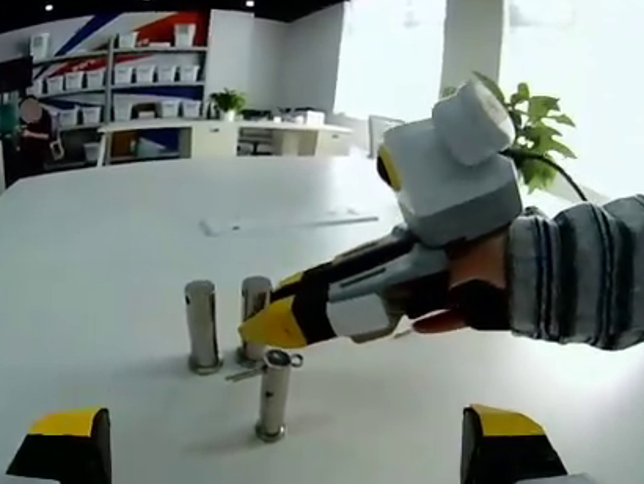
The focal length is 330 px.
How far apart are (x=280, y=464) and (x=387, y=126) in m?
1.742

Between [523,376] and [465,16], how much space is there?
123.63 inches

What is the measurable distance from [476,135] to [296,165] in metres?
0.877

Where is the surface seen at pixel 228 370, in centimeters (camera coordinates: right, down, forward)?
(-6.5, 9.0, 21.7)

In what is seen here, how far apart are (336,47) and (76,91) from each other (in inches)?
149.57

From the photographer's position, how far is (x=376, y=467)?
16.0cm

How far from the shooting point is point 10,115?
2252 mm

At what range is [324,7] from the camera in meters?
4.165

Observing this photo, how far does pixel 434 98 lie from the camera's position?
9.664 ft

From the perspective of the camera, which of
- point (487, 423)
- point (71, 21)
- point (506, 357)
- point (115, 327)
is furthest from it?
point (71, 21)

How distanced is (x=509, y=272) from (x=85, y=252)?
1.403ft

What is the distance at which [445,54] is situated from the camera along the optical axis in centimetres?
255.7

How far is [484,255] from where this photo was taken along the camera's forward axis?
156 mm

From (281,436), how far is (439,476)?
101mm

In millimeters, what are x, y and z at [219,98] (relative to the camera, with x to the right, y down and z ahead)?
(-998, -1483, 3055)

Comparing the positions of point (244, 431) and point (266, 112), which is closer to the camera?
point (244, 431)

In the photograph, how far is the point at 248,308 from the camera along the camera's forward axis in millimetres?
205

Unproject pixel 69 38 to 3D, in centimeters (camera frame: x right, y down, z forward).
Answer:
(-365.0, -326.5, 326.8)

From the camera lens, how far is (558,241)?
0.140m

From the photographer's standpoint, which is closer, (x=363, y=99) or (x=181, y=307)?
(x=181, y=307)

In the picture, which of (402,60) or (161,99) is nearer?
(402,60)

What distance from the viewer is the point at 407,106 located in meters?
3.254

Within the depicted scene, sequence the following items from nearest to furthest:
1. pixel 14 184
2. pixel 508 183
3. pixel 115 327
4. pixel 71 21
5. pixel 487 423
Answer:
pixel 487 423 < pixel 508 183 < pixel 115 327 < pixel 14 184 < pixel 71 21
